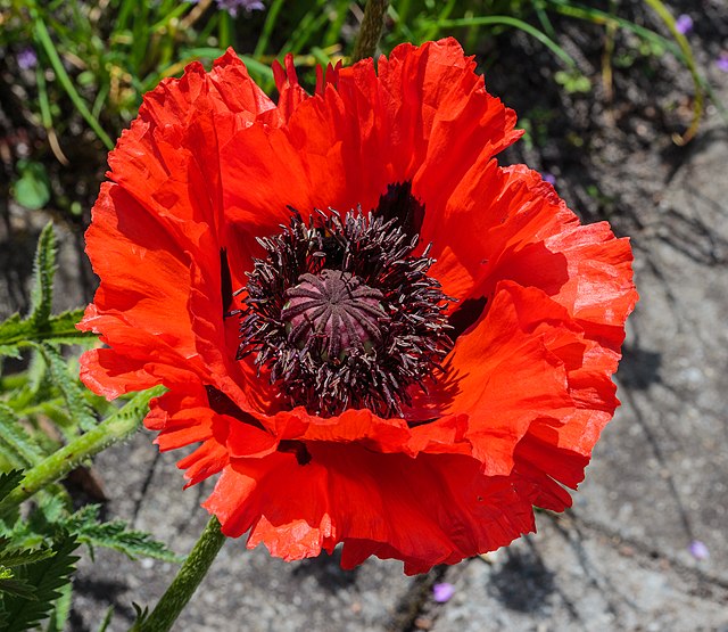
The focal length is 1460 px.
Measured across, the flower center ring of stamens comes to 0.047m.
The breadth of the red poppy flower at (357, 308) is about 0.123m.
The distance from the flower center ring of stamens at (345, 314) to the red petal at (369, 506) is 0.052m.
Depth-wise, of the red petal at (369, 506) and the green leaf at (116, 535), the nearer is the red petal.
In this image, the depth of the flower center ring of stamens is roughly 0.331m.
